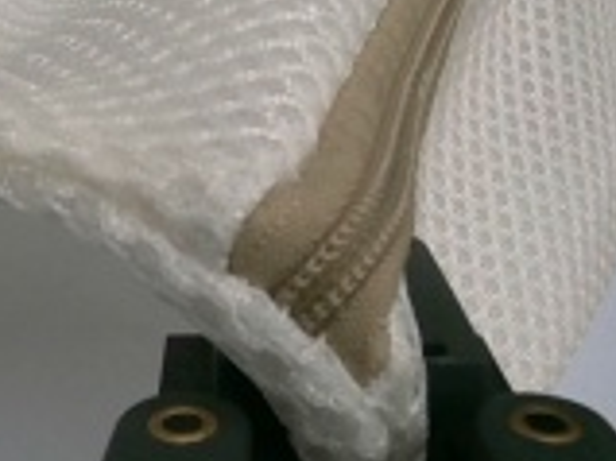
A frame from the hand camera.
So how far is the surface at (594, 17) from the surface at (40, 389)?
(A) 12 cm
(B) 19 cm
A
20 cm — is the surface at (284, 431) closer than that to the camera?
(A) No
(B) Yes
B
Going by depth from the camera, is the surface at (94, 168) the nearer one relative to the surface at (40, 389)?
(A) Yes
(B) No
A
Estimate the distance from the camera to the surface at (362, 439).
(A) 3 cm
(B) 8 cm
B
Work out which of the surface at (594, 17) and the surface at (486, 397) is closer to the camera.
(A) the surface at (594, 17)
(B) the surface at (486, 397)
B
